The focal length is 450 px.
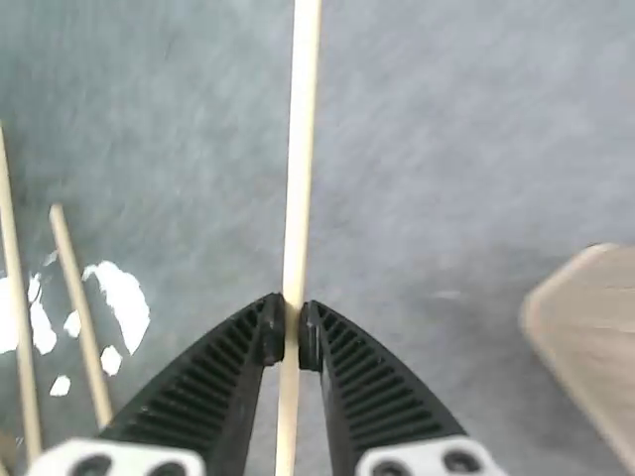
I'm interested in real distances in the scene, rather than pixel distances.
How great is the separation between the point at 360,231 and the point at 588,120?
0.153 meters

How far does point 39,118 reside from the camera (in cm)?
24.4

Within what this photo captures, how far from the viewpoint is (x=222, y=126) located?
250 mm

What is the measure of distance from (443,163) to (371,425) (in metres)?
0.199

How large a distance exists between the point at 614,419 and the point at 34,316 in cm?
30.5

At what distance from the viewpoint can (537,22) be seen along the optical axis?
10.64 inches

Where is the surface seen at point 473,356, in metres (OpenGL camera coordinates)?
(0.080, -0.065, -0.248)

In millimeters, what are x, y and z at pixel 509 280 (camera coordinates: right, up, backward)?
(103, -24, -254)

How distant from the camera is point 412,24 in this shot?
26.4 centimetres

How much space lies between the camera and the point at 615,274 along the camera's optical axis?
8.52 inches

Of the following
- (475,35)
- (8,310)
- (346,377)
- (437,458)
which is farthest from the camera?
(475,35)

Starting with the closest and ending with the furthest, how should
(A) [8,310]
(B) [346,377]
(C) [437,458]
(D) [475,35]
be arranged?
(C) [437,458] → (B) [346,377] → (A) [8,310] → (D) [475,35]

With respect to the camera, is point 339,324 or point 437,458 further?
point 339,324

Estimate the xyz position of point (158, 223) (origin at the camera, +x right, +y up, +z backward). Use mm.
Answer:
(-92, 8, -243)

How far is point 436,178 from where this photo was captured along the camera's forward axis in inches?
10.12

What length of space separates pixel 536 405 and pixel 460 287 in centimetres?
7.6

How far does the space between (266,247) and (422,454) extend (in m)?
0.181

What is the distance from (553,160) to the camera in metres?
0.263

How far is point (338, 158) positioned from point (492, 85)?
0.102 metres

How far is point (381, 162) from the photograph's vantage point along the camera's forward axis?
0.839 ft

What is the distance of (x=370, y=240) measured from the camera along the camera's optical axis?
9.86 inches

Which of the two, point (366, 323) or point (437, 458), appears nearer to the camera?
point (437, 458)

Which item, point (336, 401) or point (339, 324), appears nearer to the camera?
point (336, 401)
